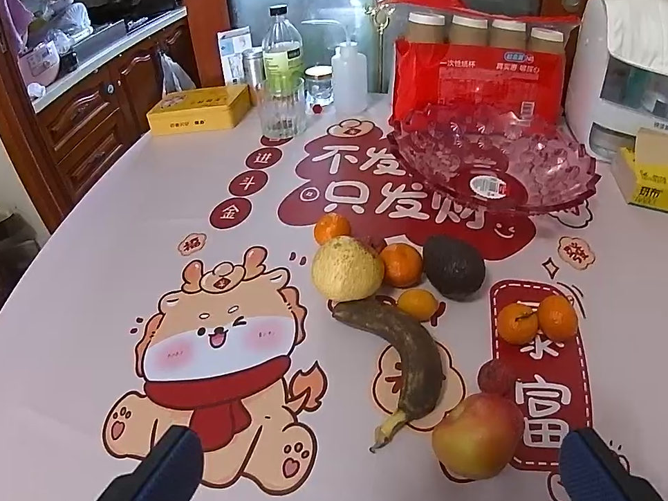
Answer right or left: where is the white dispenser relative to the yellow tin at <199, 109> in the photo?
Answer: right
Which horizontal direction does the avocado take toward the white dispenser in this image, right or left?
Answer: right
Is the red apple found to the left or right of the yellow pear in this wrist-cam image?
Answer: right
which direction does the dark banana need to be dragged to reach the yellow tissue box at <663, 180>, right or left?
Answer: right
